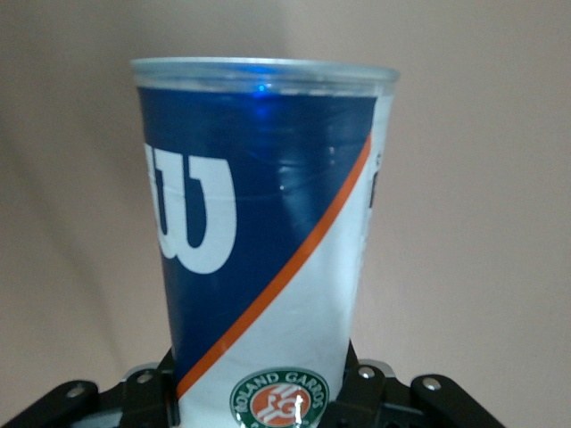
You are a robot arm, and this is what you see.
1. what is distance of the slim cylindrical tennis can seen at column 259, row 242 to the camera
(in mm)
Looks like 91 millimetres.
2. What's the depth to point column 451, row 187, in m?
Depth: 0.240 metres.
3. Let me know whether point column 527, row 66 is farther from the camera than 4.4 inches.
Yes.
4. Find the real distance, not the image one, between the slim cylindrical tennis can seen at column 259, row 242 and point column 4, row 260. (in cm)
The distance is about 23.9 centimetres.
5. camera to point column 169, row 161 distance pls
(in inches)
About 3.5 inches.
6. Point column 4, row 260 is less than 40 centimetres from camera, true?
Yes.
